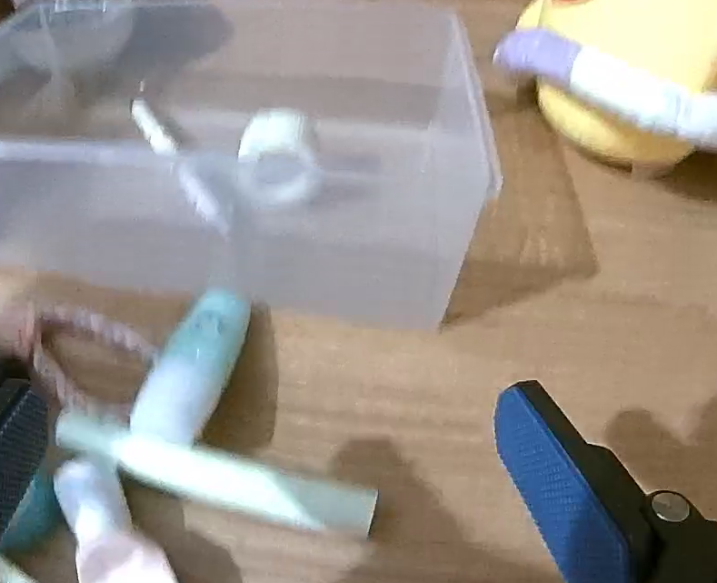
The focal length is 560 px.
### Determine whether the surface at (410, 324) is located at a distance greater than 0.3 m from the camera. Reply YES or NO.
NO

### distance the surface at (107, 248) and the surface at (320, 239)
Use m.
0.088 m

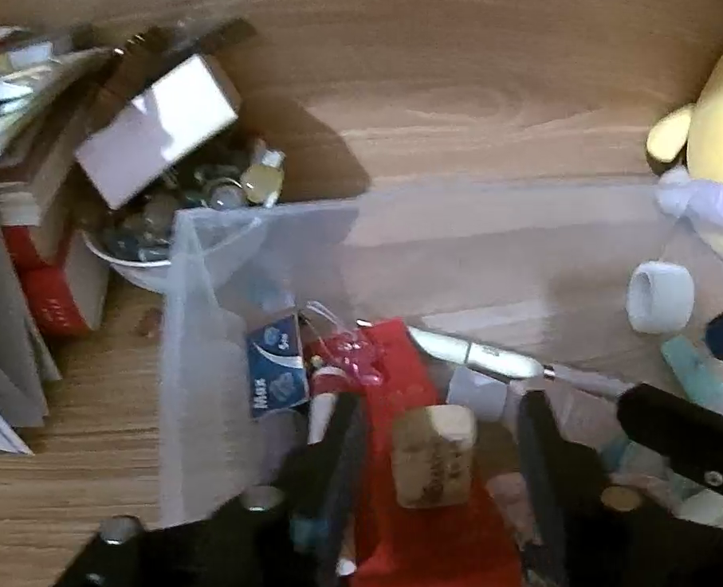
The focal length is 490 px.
### Determine whether the surface at (174, 501) is located at a distance greater than 0.2 m from the camera. Reply YES or NO.
NO

### distance the surface at (223, 38) and the surface at (240, 80)
Use m.
0.028 m

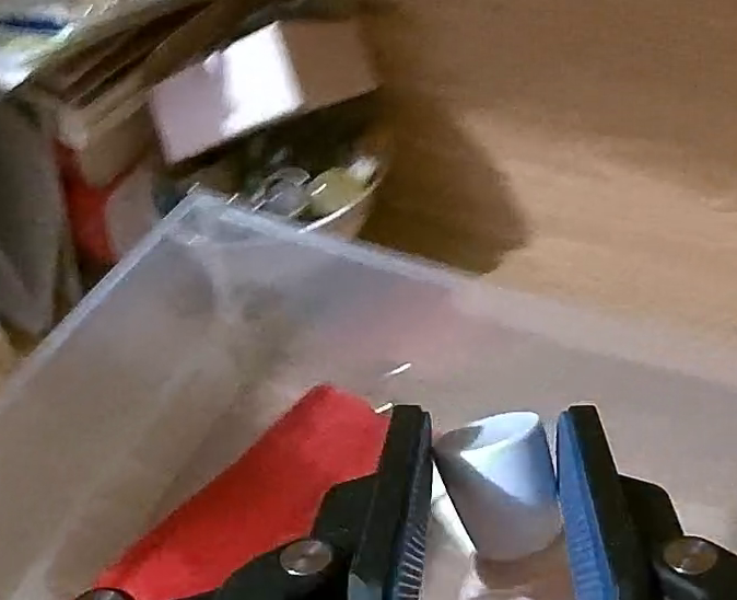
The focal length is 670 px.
### Determine whether the surface at (102, 300) is located at a distance greater than 0.48 m from the camera. Reply YES or NO.
NO

### distance the surface at (619, 419) and the surface at (102, 300)
Use m.
0.170 m

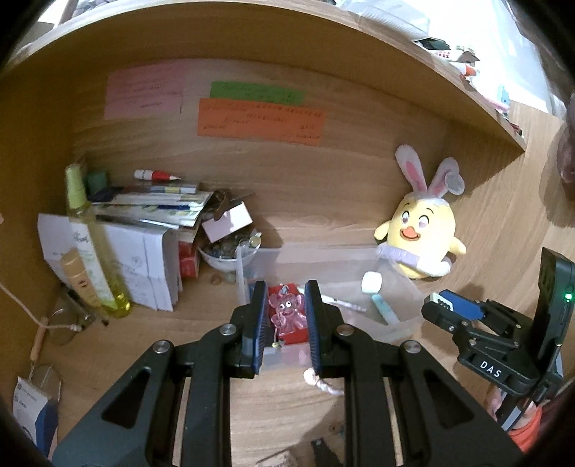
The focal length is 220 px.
### Determine whether the surface at (317, 183) is located at a distance greater than 0.76 m from the camera. Reply YES or NO.
NO

### distance the surface at (340, 243) and the surface at (156, 241)
Use m.
0.388 m

